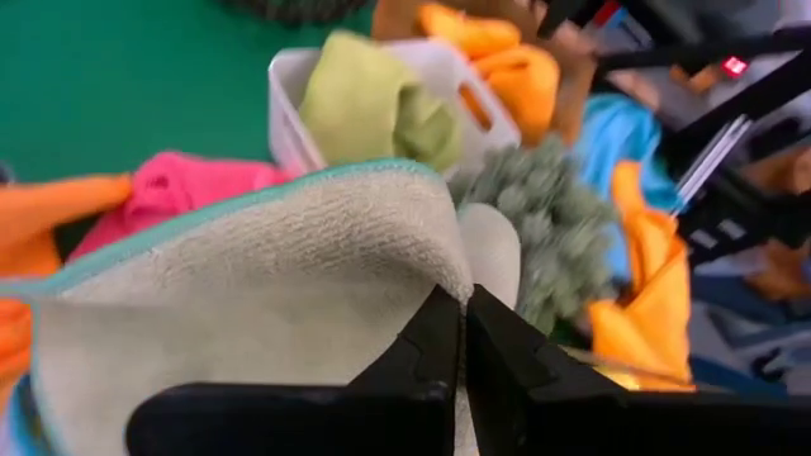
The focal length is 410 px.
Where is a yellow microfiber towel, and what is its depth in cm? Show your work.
Location: (373, 118)
Opposite edges: (304, 96), (445, 104)
Span in pixels = sqrt((445 - 304)^2 + (104 - 96)^2) = 141 px
Physical span: about 11.1 cm
Depth = focal length * physical span / span in pixels = 410 * 11.1 / 141 = 32.3 cm
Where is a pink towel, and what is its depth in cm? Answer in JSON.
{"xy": [181, 183], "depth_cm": 28.1}
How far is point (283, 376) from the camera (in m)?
0.122
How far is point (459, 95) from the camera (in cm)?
41.0
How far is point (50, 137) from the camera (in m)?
0.292
